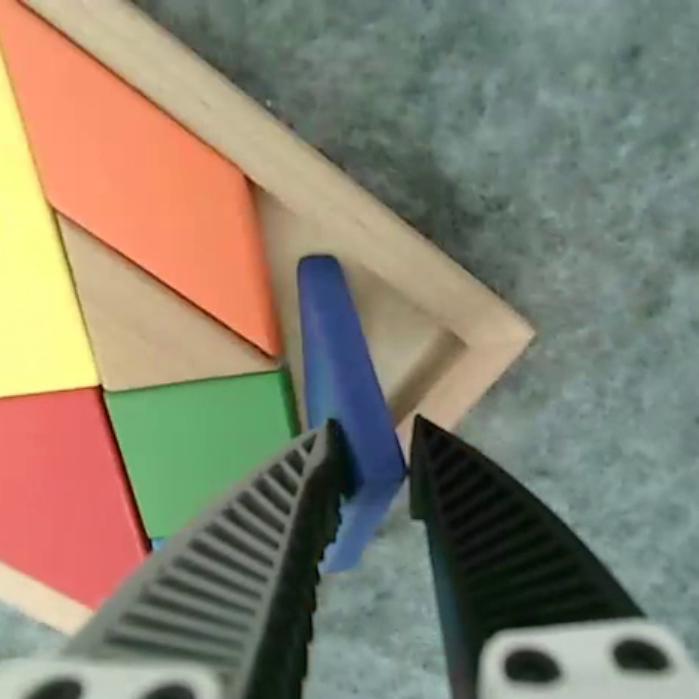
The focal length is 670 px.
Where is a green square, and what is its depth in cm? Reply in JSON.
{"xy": [192, 437], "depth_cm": 13.8}
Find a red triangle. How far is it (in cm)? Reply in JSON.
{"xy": [29, 485], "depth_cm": 14.1}
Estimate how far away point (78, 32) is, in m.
0.11
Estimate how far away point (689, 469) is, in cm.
15.7
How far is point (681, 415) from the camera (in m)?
0.15
